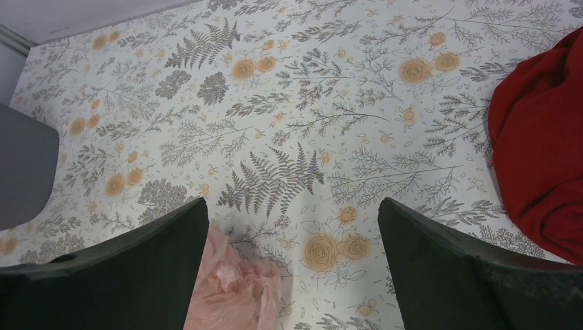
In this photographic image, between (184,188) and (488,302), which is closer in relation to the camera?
(488,302)

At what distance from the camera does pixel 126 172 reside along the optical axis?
19.35 inches

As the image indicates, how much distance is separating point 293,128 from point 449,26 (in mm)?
249

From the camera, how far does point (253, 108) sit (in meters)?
0.452

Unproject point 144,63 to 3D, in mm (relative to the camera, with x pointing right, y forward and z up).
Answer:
(-288, 565, 201)

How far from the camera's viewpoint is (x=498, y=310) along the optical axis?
6.2 centimetres

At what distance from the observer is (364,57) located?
419 mm

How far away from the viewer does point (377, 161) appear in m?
0.368

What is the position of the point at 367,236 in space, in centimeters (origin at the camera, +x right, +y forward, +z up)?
(8.5, 34.5, -7.9)

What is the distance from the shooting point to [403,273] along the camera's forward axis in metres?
0.116

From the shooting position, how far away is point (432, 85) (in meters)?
0.375

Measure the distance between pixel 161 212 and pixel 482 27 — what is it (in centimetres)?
51.0

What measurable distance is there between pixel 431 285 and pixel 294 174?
30.9 centimetres

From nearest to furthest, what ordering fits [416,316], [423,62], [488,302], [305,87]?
[488,302] < [416,316] < [423,62] < [305,87]

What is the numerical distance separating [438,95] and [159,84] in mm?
460

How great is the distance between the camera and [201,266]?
297 millimetres

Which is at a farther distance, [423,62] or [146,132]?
[146,132]

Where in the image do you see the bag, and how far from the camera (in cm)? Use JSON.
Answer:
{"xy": [230, 284], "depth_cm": 30.2}
